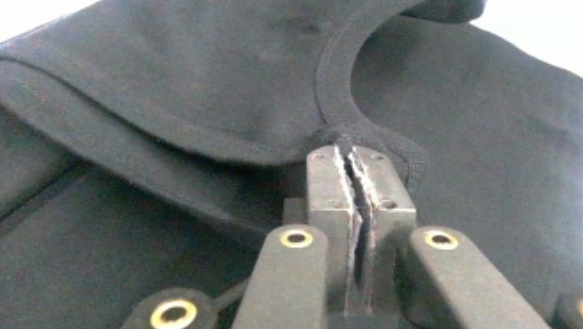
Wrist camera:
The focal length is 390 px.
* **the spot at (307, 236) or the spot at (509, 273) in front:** spot at (307, 236)
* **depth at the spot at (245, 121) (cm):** 18.1
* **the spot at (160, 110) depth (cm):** 17.2
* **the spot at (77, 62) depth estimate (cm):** 17.4
